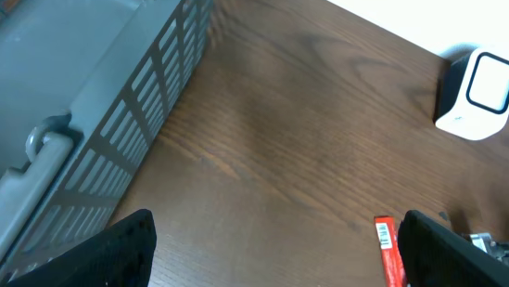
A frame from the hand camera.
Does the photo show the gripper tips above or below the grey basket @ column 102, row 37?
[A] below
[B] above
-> A
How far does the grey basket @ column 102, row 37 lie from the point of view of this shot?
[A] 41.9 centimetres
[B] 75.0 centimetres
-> A
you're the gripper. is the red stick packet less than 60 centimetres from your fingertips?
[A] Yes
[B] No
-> A
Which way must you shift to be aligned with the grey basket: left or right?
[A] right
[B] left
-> B
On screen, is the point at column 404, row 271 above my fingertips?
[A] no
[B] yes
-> A
